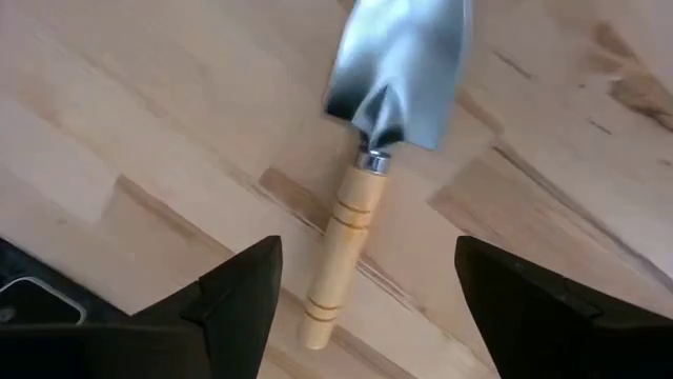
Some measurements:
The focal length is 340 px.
I'm aiming for the silver metal blade near column 408, row 65: left or right from here? Reply in plain English.
Answer:
Looks like right.
By how much should the gripper move forward to bring its tips level with the silver metal blade near column 408, row 65? Reply in plain English.
Answer:
Close to 3.4 cm.
vertical offset, wrist-cam image, gripper line to the silver metal blade near column 408, row 65
Reply in plain English.
Answer:
Around 5.5 cm up, I think.
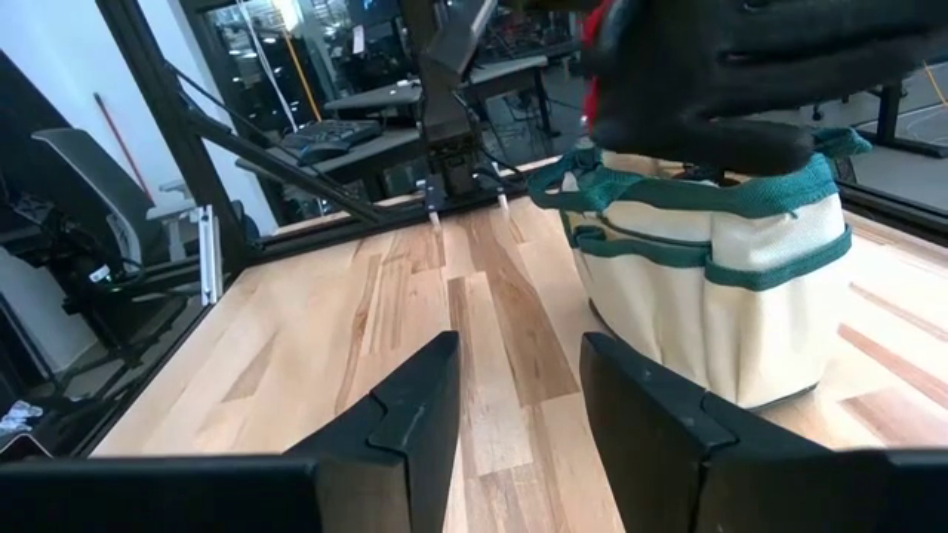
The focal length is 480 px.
I'm aiming for the green loop handle near column 593, row 200: left or right from here? Reply in plain English.
Answer:
Looks like right.
By how much should the gripper move forward to bring its tips level with the green loop handle near column 593, row 200? Reply in plain English.
Answer:
Close to 14.0 cm.
vertical offset, wrist-cam image, gripper line to the green loop handle near column 593, row 200
Reply in plain English.
Answer:
Around 0.3 cm up, I think.
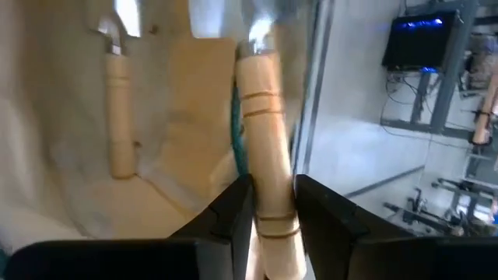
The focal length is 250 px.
vertical offset, wrist-cam image, gripper line to the wooden tool handle near column 265, row 148
Reply in plain English.
Answer:
Around 1.9 cm up, I think.
